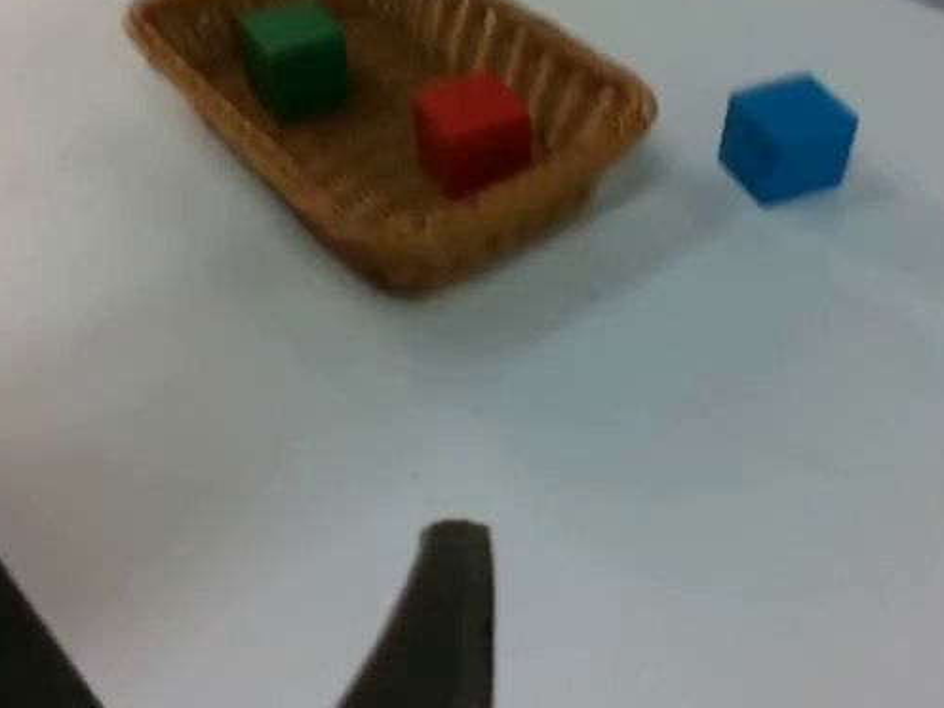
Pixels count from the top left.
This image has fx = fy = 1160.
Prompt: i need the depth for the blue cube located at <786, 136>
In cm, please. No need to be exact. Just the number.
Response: 61

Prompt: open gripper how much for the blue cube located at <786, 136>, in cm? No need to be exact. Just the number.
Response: 8

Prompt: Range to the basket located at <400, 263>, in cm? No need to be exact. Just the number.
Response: 56

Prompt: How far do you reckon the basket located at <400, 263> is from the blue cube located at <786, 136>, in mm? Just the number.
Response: 215

